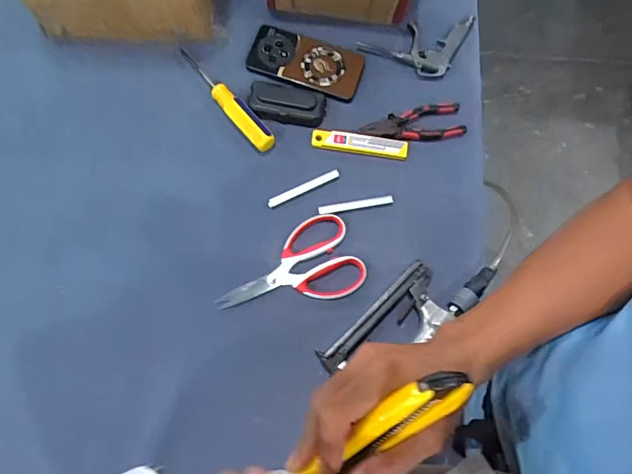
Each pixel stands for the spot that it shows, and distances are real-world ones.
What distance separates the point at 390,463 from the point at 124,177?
1.634 feet

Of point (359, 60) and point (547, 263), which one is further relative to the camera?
point (359, 60)

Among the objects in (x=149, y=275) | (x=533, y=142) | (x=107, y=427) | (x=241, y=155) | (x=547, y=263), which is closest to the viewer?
(x=547, y=263)

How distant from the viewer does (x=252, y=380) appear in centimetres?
51.9

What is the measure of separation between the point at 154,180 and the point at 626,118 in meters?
1.589

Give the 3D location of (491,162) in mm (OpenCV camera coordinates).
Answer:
(582, -246, 1419)

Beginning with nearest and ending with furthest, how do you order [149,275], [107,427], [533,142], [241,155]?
[107,427]
[149,275]
[241,155]
[533,142]

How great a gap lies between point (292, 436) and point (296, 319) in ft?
0.444

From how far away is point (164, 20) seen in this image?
589 millimetres

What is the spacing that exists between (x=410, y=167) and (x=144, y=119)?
0.388 meters

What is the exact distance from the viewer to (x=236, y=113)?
23.51 inches

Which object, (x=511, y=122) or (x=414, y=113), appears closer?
(x=414, y=113)

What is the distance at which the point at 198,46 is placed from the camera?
2.023 ft

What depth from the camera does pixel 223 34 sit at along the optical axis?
24.93 inches

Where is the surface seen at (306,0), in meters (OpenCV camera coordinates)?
(-0.014, -0.374, 0.680)

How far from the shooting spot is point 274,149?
0.600 meters

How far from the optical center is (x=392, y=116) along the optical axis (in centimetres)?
61.6

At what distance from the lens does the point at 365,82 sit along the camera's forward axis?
2.065ft

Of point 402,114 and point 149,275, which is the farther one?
point 402,114

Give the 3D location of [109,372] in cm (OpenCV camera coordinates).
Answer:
(-23.8, 15.6, 49.4)

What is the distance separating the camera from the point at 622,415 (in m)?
0.245

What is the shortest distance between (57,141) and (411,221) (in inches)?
20.10

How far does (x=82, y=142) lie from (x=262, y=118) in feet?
0.853
